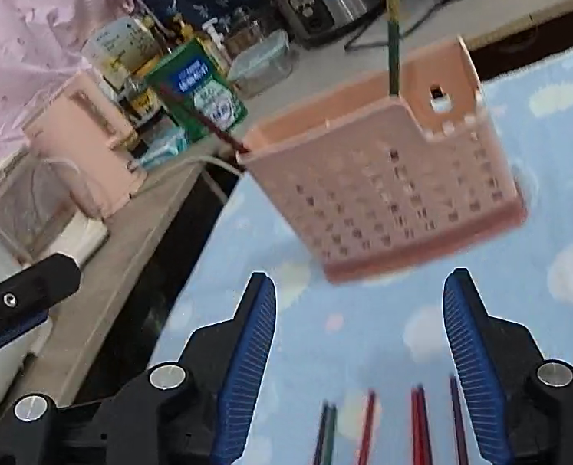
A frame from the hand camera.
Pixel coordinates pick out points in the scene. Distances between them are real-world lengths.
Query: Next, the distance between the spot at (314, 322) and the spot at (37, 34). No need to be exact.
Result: Approximately 104 centimeters
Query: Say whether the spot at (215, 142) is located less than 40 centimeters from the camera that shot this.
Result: No
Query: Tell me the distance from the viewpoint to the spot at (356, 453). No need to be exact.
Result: Approximately 29 centimeters
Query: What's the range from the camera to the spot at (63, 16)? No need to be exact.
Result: Approximately 107 centimeters
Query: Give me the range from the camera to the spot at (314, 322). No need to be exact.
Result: Approximately 40 centimeters
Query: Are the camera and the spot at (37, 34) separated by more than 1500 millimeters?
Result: No
